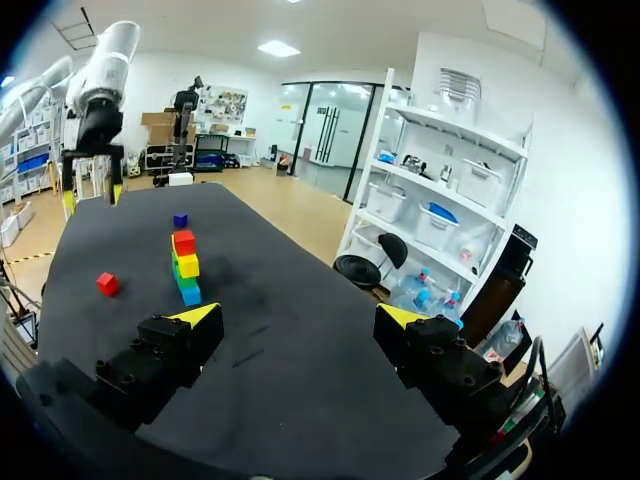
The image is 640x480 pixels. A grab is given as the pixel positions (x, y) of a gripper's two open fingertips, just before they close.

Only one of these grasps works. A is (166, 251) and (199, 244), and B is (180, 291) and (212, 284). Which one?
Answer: A

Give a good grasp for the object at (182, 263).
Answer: [[170, 257], [200, 251]]

